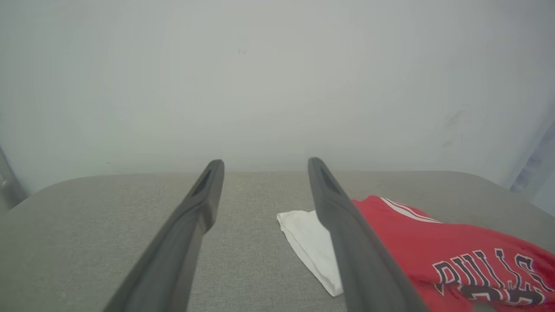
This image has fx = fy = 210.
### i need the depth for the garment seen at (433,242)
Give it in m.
~0.29m

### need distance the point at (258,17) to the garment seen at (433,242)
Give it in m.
~0.56m

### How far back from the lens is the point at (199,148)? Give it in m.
~0.61m

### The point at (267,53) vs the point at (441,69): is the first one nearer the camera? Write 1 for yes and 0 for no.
1

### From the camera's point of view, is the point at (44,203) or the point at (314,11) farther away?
the point at (314,11)

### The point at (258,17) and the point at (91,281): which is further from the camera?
the point at (258,17)

